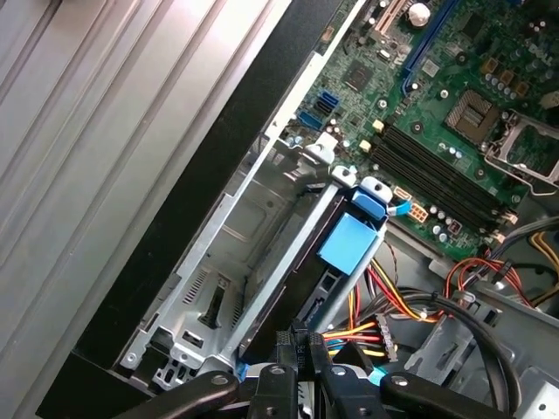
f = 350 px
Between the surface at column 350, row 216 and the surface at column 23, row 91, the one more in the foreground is the surface at column 350, row 216.
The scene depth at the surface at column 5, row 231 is 314 millimetres.
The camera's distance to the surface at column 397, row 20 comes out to 305 millimetres.
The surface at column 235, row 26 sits 314 millimetres from the camera.
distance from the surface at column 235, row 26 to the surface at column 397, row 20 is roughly 146 millimetres
